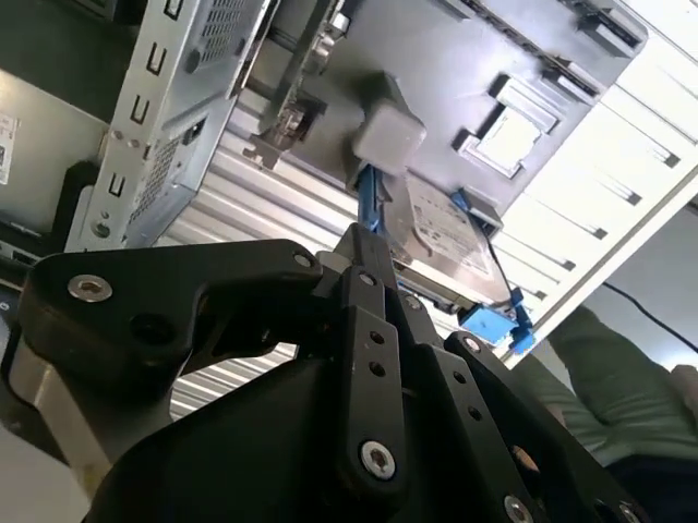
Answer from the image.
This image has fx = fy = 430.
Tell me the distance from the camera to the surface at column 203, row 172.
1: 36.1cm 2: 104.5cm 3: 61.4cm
1
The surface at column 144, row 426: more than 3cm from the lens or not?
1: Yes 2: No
1
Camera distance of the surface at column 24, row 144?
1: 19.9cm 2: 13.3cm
1
